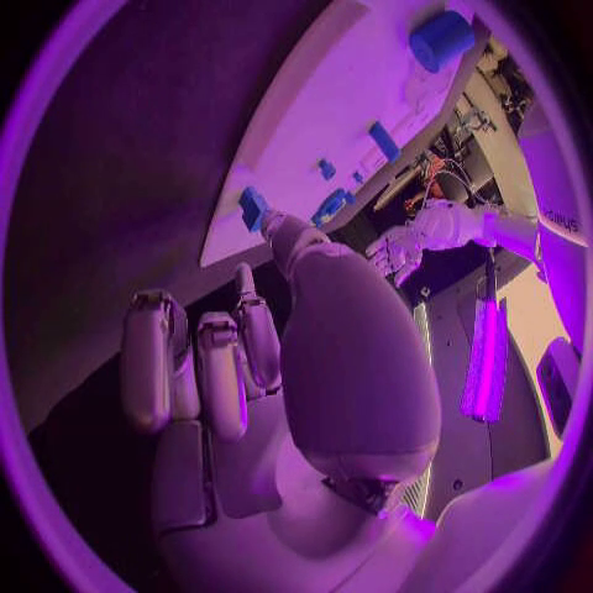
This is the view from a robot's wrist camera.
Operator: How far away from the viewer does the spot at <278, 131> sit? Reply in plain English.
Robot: The distance from the camera to the spot at <278, 131> is 79 millimeters.
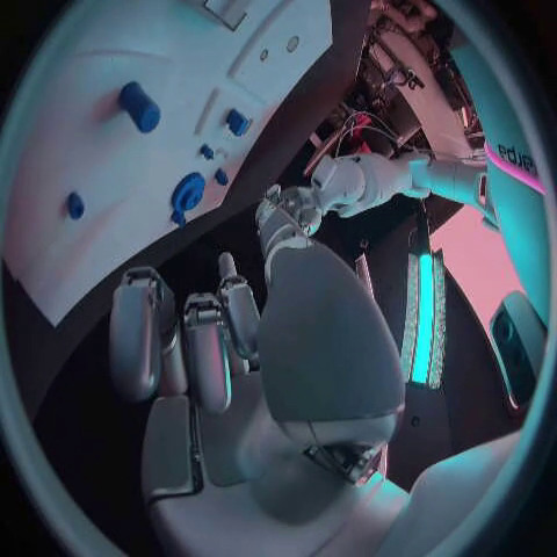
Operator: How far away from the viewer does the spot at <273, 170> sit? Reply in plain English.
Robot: The distance from the camera to the spot at <273, 170> is 539 millimeters.
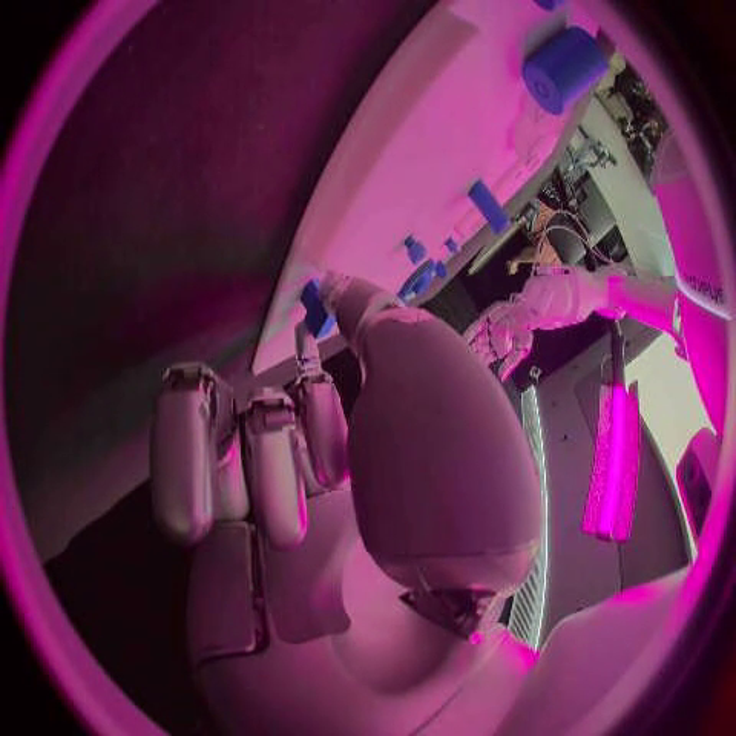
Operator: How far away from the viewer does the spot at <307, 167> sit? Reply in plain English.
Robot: The distance from the camera to the spot at <307, 167> is 67 millimeters.
